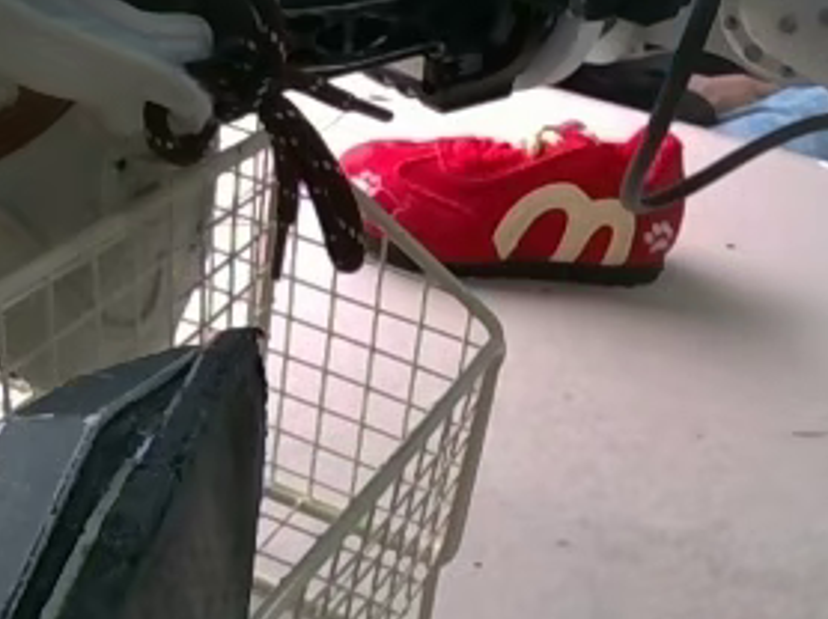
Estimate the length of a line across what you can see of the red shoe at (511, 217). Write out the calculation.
Physical span ≈ 5.6 cm
Edge pixels: (508, 275), (516, 147)
Span in pixels = sqrt((516 - 508)^2 + (275 - 147)^2) = 128 px
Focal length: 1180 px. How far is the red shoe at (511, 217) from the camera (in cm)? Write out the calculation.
Distance = focal length * physical span / span in pixels = 1180 * 5.6 / 128 = 51.6 cm
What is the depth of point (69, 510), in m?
0.067
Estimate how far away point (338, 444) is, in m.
0.404
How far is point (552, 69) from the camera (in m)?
0.312
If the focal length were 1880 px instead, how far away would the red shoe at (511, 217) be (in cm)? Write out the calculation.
Distance = focal length * physical span / span in pixels = 1880 * 5.6 / 128 = 82.2 cm
